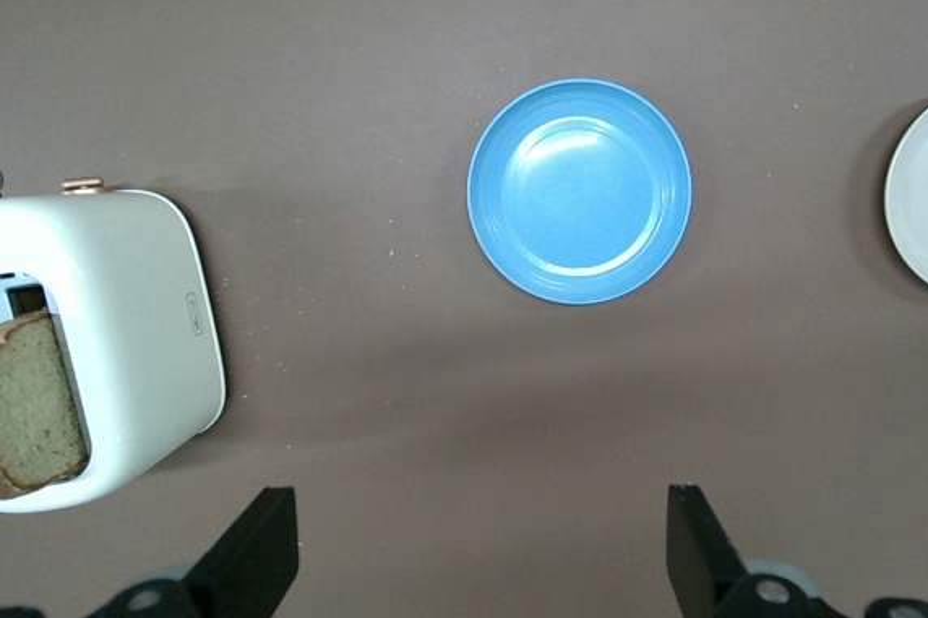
Looking at the image, how far left or right of the fingertips is the toaster located at (94, 253) (inches)? Return JSON. Count right as positive.
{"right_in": -11.5}
wrist view, how much up or down to line the jaws with the toaster located at (94, 253) (inches)? Return JSON. Positive means down.
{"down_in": -1.7}
How much distance separates the camera from the toaster located at (94, 253) (inches)? Return JSON.
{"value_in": 17.3}
How far in front of the end effector tip, along its axis, is the blue plate located at (578, 172) (inches)? Return JSON.
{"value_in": 16.3}
Should the TCP slide left or right to align with the blue plate located at (578, 172)? Return JSON.
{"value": "right"}
Which way, up or down in the wrist camera picture, should the jaws move so they point straight at the blue plate located at (578, 172)? Return JSON.
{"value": "up"}
